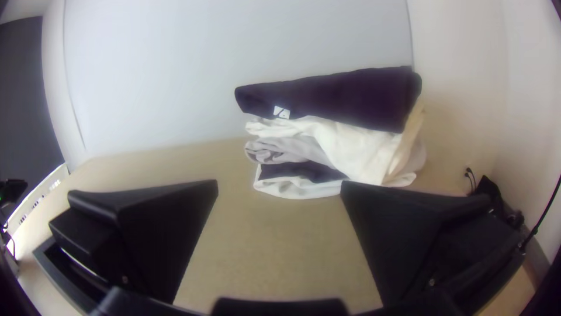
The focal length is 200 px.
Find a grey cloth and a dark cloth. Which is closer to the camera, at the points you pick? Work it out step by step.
Grey cloth: pixel (272, 150), depth ~ 32.3 cm
Dark cloth: pixel (365, 98), depth ~ 25.8 cm
Comparison: 25.8 < 32.3
Answer: dark cloth
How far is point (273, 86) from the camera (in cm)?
34.3
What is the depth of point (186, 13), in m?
0.58
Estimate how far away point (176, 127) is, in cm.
75.5
